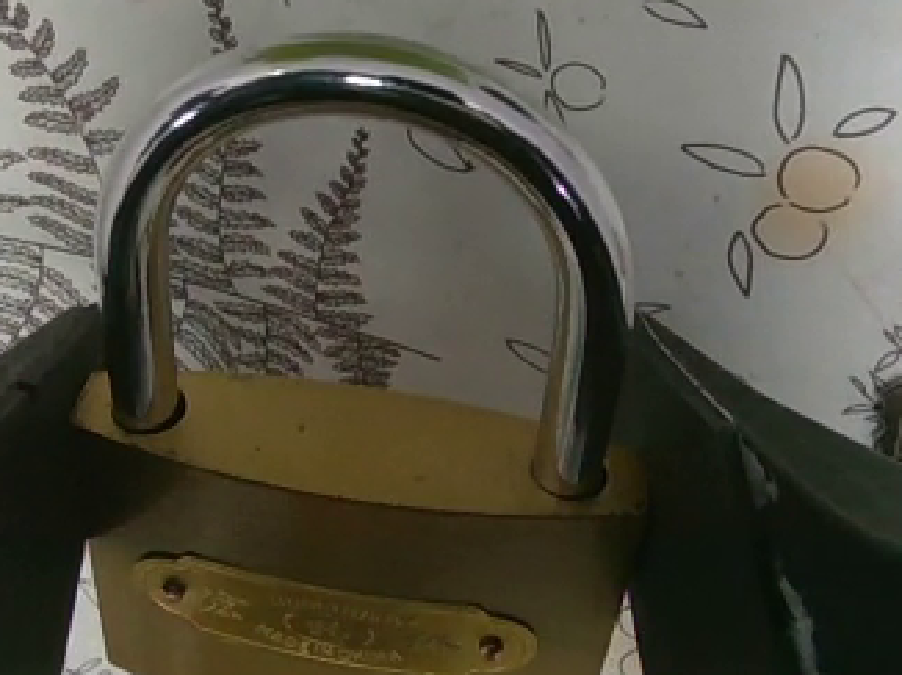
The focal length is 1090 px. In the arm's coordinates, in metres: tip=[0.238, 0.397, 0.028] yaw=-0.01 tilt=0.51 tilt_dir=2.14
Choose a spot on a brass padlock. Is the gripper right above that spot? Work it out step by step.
Brass padlock: pixel (341, 560)
Spot straight below the gripper: (358, 337)
Error right in the picture ~ 0.009 m
Error up in the picture ~ -0.006 m
Picture right, in the arm's axes = (cos(yaw), sin(yaw)) = (cos(-0.01), sin(-0.01)) = (1.000, -0.010)
Picture up, in the arm's axes = (-sin(yaw), cos(yaw)) = (0.010, 1.000)
Move = error right * picture right + error up * picture up = 0.009 * (1.000, -0.010) + (-0.006) * (0.010, 1.000) = (0.009, -0.006) m
New position = tip + move = (0.238, 0.397) + (0.009, -0.006) = (0.247, 0.391) m
Distance to move = sqrt(0.009**2 + (-0.006)**2) = 0.011 m
Lined up (within 0.02 m)? 0.011 < 0.02, so yes
